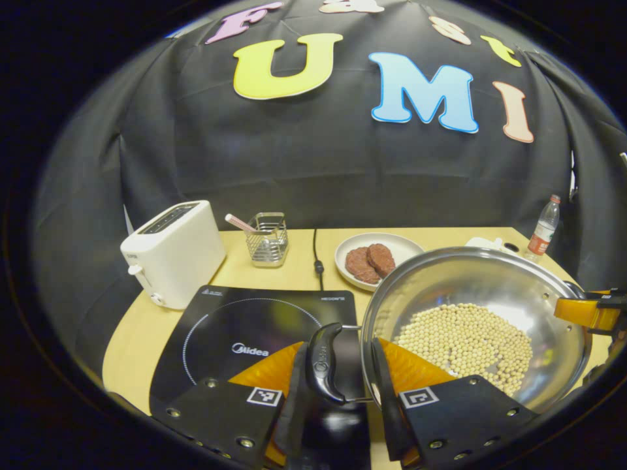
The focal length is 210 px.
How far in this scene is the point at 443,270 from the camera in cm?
22.0

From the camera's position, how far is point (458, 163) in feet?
1.694

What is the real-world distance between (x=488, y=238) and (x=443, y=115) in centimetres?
48.0

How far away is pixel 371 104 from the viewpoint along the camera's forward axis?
472 millimetres

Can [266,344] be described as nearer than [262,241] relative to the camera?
Yes

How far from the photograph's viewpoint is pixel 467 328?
17.9cm

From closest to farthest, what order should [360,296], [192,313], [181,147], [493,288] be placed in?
[493,288] → [192,313] → [360,296] → [181,147]

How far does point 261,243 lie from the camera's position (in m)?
0.481

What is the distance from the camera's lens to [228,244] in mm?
607

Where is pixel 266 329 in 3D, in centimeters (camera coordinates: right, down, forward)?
(-6.9, 14.7, 25.8)

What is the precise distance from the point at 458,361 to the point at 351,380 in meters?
0.119

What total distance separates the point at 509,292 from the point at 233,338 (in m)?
0.394

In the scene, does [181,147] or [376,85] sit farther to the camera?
[181,147]

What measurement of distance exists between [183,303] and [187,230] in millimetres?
166

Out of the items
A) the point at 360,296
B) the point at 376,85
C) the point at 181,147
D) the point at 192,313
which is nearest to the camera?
the point at 192,313

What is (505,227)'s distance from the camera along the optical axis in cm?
59.4

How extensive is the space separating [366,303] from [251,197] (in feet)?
1.597

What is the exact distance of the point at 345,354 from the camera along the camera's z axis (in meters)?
0.191

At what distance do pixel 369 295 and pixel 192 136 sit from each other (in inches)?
28.66

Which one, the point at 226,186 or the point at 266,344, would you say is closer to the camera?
the point at 266,344

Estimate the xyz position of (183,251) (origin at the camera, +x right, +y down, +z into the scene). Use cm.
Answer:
(-26.1, 3.5, 35.6)

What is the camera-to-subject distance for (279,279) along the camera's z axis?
17.63 inches

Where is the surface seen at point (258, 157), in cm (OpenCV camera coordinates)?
(-16.8, -25.8, 56.9)
